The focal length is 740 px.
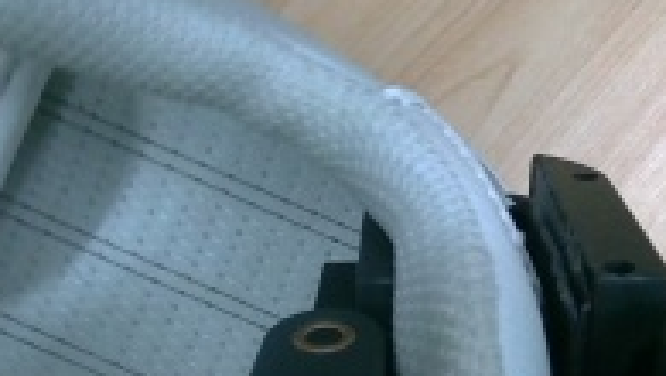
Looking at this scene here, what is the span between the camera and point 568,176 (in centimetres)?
10.6

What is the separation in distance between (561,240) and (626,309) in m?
0.01

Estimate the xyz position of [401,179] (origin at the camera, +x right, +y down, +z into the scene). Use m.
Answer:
(0.009, -0.001, 0.091)

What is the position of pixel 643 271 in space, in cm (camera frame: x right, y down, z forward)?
(3.4, 0.9, 7.7)

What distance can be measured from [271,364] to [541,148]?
0.411ft

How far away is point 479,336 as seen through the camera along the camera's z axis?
77 millimetres

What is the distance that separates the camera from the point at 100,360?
175mm

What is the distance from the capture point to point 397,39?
0.593 feet

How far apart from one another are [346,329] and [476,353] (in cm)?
1.4

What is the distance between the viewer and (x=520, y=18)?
0.598 feet

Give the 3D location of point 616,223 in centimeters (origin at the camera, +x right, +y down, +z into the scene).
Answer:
(3.5, 0.4, 8.8)

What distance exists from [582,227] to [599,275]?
0.01 m

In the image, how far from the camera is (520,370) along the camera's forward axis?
0.250 ft

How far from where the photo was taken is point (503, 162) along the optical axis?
181mm

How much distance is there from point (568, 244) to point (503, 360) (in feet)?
0.06

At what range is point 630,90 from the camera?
183mm

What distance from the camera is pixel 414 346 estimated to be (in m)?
0.08
